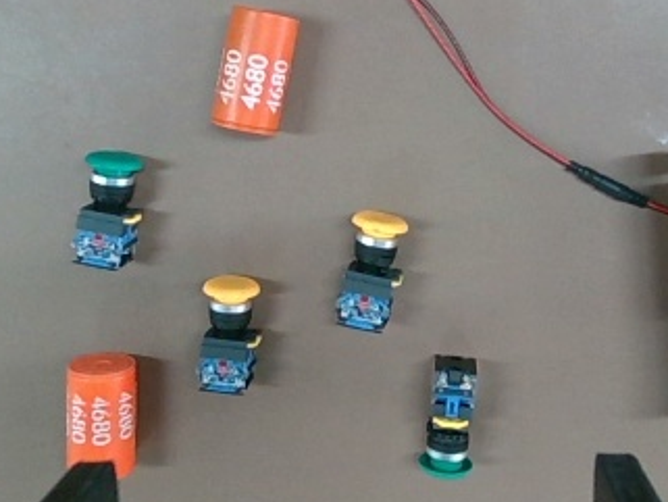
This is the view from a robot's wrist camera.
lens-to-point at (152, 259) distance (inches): 23.8
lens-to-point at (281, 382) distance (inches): 24.0
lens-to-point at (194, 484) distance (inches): 25.0
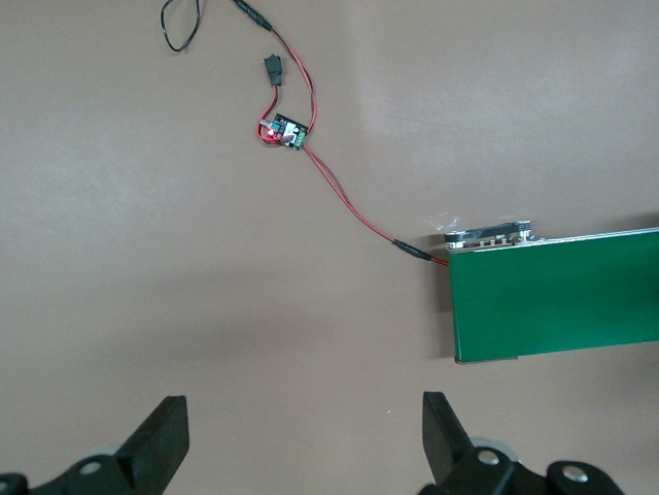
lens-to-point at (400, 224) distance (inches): 22.8
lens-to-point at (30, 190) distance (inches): 23.0
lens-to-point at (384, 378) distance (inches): 24.2
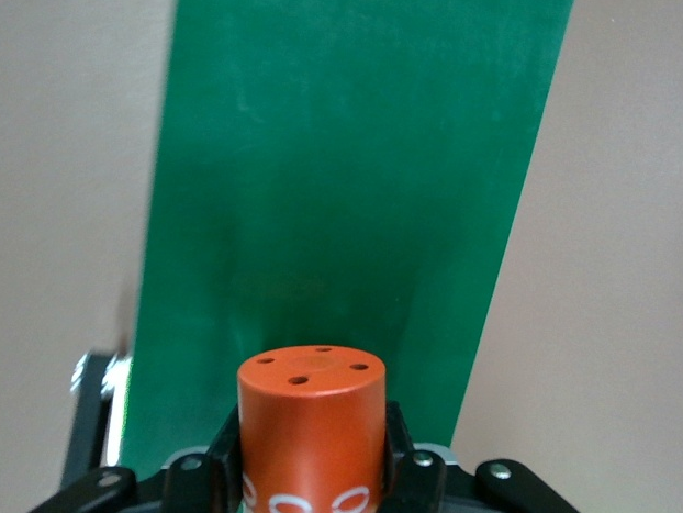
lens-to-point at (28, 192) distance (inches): 8.2
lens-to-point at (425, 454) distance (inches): 4.5
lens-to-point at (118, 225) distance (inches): 8.7
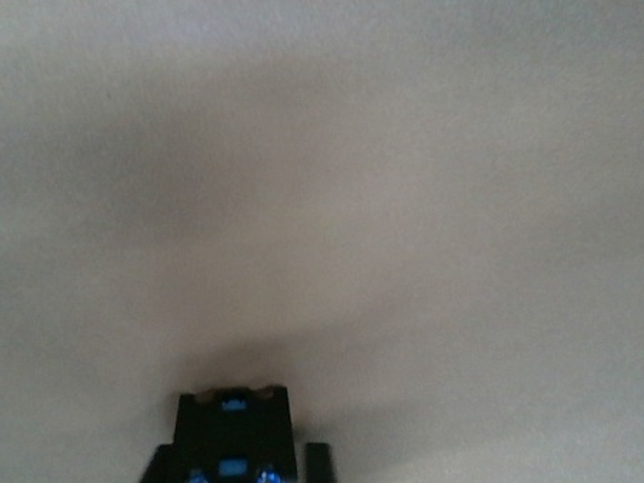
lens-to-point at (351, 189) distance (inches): 5.1
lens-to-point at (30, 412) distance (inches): 5.6
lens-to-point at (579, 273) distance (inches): 5.8
